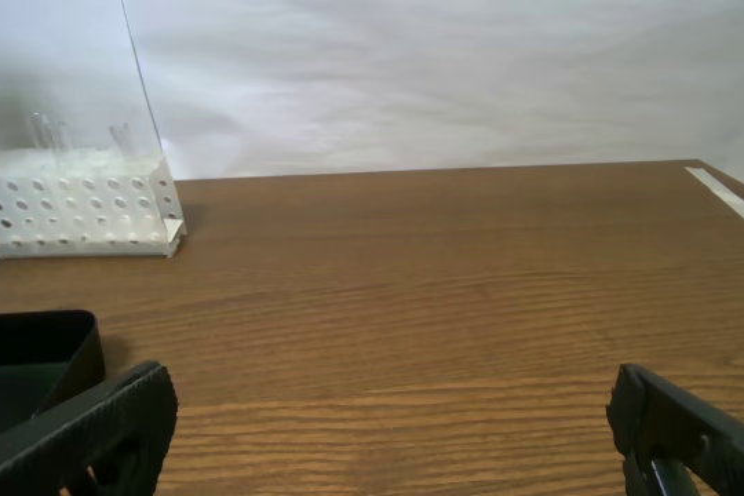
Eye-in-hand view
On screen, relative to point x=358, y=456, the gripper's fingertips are higher.
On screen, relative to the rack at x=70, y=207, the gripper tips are lower.
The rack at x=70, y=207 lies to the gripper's left.
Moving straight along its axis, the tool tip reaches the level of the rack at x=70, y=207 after 0.279 m.
